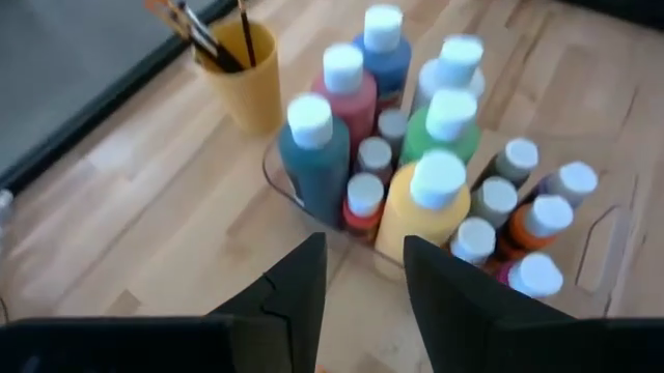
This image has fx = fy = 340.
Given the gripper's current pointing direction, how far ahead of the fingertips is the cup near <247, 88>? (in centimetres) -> 24.9 cm.
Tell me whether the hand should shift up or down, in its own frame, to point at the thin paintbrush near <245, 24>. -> Up.
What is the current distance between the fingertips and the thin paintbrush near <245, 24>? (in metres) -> 0.298 m.
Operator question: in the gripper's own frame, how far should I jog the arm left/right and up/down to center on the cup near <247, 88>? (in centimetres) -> Left: 9.8 cm and up: 3.6 cm.
